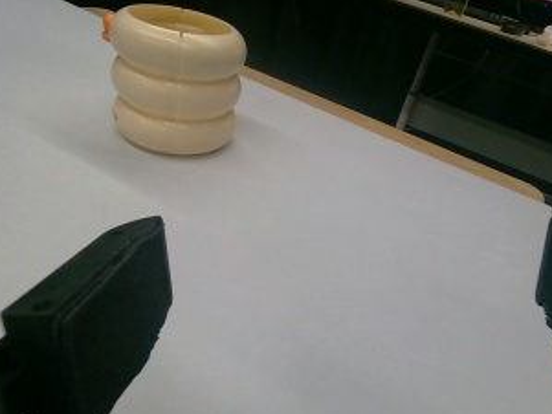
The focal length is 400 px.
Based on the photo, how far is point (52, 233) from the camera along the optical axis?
9.70 inches

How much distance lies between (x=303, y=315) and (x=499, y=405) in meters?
0.11

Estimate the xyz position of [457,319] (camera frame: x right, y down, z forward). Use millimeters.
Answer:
(116, 72, 244)

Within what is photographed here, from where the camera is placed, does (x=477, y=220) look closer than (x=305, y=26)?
Yes

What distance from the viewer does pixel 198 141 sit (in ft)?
1.10

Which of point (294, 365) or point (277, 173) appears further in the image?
point (277, 173)

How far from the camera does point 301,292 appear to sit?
0.24 metres

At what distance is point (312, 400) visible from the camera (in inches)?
7.32

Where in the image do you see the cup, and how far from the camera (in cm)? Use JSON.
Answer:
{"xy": [176, 79], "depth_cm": 30.2}

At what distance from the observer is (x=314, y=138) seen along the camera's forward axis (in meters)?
0.43

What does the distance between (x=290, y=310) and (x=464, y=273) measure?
143 millimetres

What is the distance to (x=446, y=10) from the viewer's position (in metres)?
1.23

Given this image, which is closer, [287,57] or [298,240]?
[298,240]

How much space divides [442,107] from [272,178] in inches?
62.91

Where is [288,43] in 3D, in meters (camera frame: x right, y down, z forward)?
(0.065, -0.782, 1.895)

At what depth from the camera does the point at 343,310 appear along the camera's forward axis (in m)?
0.23

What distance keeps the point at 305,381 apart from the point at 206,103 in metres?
0.22

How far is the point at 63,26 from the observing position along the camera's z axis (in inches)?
21.95
